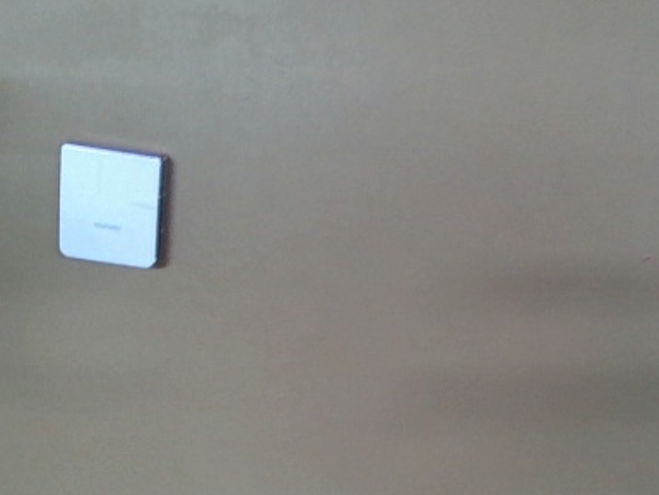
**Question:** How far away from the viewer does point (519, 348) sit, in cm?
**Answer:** 50.1

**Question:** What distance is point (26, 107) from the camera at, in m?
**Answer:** 0.537

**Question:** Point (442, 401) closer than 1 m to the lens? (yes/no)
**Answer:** Yes

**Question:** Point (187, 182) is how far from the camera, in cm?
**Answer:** 52.5

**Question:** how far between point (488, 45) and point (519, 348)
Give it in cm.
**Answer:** 22.6

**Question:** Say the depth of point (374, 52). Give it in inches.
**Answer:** 19.1

